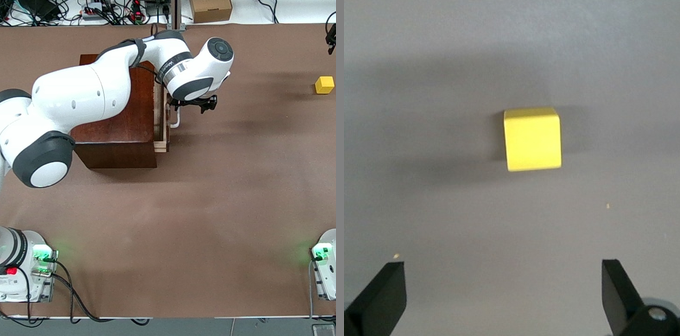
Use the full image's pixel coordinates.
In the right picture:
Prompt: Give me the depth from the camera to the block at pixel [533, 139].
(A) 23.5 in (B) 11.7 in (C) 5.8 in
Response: (B) 11.7 in

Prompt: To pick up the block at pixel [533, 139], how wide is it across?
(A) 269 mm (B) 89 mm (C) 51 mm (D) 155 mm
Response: (C) 51 mm

